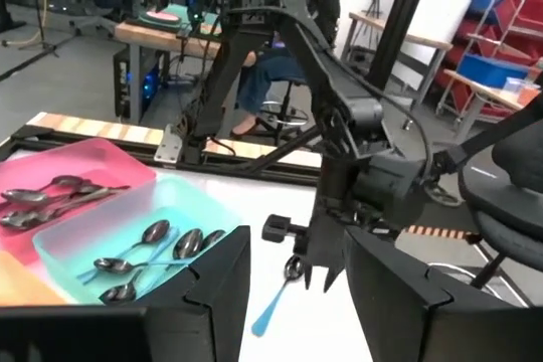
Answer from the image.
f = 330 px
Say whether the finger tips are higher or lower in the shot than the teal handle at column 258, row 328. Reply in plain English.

In the shot, the finger tips appear higher than the teal handle at column 258, row 328.

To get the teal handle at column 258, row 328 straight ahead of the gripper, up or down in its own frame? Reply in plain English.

In the end effector's frame, pointing straight at the teal handle at column 258, row 328 requires the gripper to move down.

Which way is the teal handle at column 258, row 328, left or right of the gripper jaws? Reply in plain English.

Horizontally, the teal handle at column 258, row 328 is offset from the gripper to the left.

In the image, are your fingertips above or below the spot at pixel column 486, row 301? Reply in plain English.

The fingertips appear above the spot at pixel column 486, row 301 in the image.

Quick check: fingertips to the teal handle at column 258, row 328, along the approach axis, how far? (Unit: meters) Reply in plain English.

The axial distance from the jaws to the teal handle at column 258, row 328 is 0.267 m.

